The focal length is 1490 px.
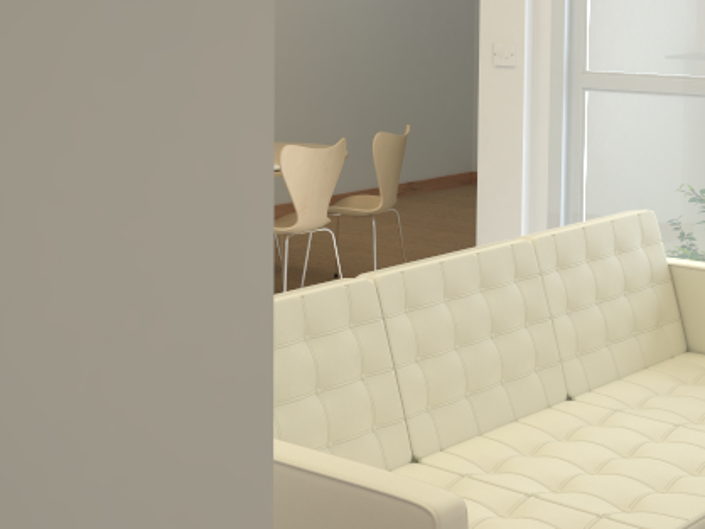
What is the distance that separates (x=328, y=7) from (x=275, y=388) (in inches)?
290

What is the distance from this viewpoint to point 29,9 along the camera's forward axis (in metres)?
0.21

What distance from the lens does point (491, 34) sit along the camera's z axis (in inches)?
281

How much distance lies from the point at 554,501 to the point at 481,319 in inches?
28.5

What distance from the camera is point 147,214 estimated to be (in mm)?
232

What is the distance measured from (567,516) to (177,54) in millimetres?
3560

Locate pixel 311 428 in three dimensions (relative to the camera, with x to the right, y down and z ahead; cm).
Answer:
(-10, 40, 375)

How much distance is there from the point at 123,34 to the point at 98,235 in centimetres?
3

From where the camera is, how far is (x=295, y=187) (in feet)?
24.1

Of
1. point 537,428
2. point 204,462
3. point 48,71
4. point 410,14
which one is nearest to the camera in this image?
point 48,71

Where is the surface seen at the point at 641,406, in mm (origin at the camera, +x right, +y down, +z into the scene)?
(867, 422, 4643)

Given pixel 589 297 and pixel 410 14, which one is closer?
pixel 589 297

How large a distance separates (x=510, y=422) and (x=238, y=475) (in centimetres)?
418

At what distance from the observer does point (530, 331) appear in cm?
455

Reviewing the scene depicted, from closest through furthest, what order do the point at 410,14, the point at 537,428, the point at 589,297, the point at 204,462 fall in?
the point at 204,462
the point at 537,428
the point at 589,297
the point at 410,14

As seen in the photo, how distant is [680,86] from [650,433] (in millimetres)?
2764

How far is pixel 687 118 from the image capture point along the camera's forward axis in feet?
22.2

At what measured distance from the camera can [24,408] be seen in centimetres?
22

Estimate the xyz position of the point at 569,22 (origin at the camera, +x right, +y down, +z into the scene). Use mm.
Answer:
(1017, -1138, 7024)

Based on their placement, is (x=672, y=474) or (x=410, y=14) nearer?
(x=672, y=474)

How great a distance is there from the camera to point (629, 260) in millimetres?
5043

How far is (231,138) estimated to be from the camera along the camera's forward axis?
244 mm
